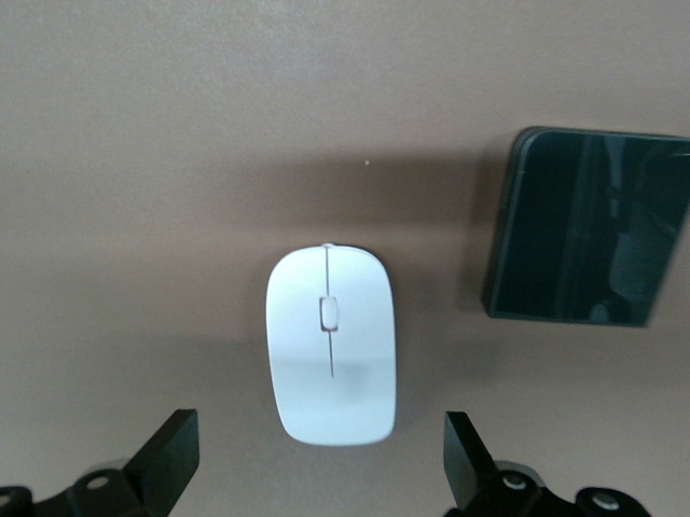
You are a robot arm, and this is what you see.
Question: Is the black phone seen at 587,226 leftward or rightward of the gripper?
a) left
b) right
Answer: b) right

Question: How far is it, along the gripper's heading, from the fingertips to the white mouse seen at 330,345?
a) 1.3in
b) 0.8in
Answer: a) 1.3in

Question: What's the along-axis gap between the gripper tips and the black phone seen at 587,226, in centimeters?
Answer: 1.5cm.

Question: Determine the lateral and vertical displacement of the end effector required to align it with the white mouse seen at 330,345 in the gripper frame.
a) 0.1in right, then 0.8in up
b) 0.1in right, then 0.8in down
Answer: a) 0.1in right, then 0.8in up

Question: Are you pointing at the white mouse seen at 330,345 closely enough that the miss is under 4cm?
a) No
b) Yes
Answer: b) Yes

